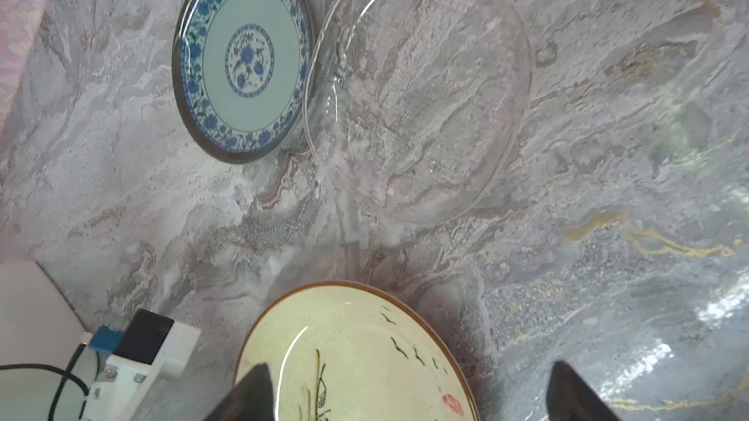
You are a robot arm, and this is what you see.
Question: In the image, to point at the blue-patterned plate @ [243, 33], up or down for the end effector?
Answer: up

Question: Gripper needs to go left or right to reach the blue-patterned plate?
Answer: left

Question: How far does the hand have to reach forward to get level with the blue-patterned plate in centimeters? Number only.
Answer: 26.2

